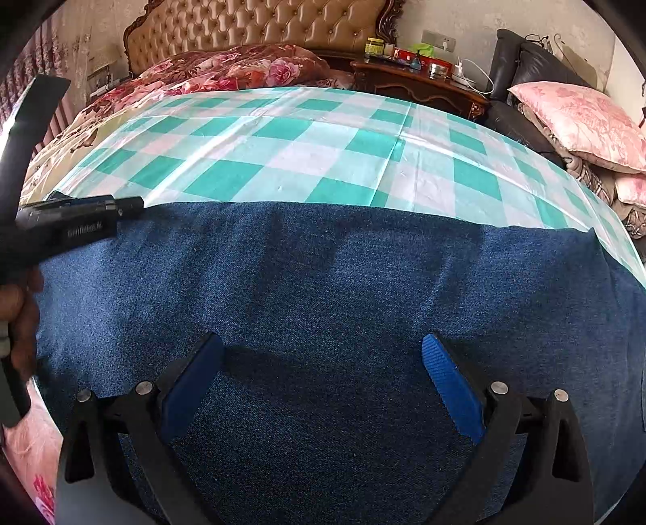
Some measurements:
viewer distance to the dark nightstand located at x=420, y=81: 71.2 centimetres.
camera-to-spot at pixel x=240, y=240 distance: 14.6 centimetres.
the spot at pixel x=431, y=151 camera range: 24.1 centimetres.
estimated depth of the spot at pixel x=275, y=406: 9.4 centimetres.
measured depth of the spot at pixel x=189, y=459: 7.2 centimetres.
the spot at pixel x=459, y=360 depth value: 8.1 centimetres.
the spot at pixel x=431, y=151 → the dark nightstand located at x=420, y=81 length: 79.2 centimetres.
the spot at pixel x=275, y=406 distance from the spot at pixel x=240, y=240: 9.7 centimetres.
